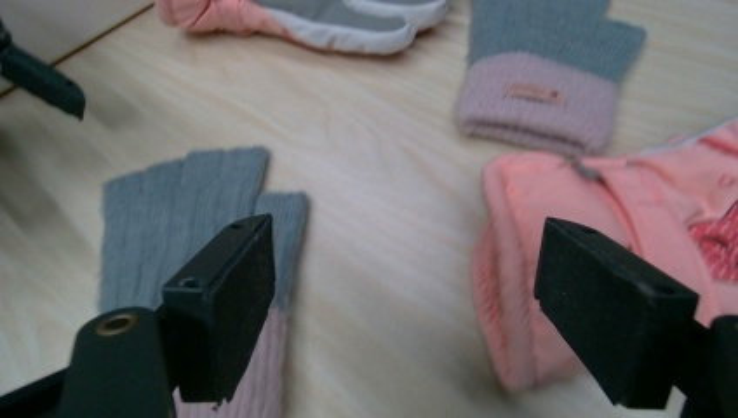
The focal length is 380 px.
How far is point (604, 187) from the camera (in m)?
0.143
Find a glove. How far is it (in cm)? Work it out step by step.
Position in the image: (552, 54)
Opposite edges: (468, 59), (620, 83)
Span in pixels = sqrt((620 - 468)^2 + (83 - 59)^2) = 154 px
Actual span ≈ 9.0 cm
Distance = focal length * actual span / span in pixels = 380 * 9.0 / 154 = 22.2 cm
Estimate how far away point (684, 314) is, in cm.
6.2
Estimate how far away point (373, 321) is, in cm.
16.9
